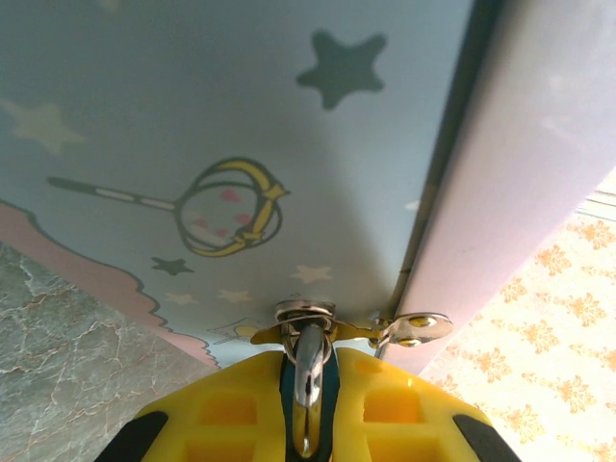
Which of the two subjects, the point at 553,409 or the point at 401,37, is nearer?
the point at 401,37

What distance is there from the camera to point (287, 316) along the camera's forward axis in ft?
0.258

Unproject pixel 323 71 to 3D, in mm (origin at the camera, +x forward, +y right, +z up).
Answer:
(37, 2, 16)

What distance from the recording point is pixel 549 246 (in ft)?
2.260

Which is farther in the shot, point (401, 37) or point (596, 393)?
point (596, 393)

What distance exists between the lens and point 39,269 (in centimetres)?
11.2

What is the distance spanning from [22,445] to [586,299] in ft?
2.567

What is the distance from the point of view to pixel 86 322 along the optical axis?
5.32 inches

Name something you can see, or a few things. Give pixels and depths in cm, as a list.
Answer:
- small bright metal fitting (306, 312): 7.7 cm
- padlock (329, 390): 7.0 cm
- tin (192, 115): 4.0 cm

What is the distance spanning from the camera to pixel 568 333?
63.1 cm

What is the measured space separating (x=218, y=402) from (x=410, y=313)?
0.041m

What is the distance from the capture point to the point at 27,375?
0.118 m

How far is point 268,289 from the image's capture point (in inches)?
2.81

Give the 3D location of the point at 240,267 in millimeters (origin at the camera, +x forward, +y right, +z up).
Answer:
(65, -11, -6)

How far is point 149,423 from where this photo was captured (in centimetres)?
6.0

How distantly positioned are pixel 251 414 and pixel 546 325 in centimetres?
72.5

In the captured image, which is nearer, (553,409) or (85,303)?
(85,303)

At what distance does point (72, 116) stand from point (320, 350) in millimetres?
52
